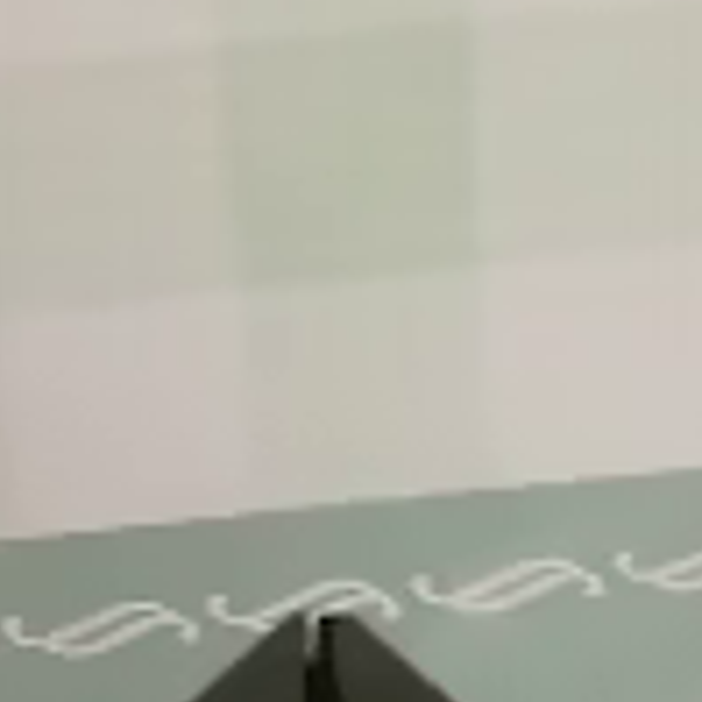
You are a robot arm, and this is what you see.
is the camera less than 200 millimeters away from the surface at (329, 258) Nope.
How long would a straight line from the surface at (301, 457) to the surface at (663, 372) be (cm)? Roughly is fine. Approximately 7 centimeters.
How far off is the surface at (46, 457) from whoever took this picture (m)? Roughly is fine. Close to 0.29 meters.
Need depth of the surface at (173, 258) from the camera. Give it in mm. Maybe 284 millimeters.
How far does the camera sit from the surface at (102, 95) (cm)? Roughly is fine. Around 27 centimeters.
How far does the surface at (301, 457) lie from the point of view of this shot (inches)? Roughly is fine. I'd estimate 12 inches.
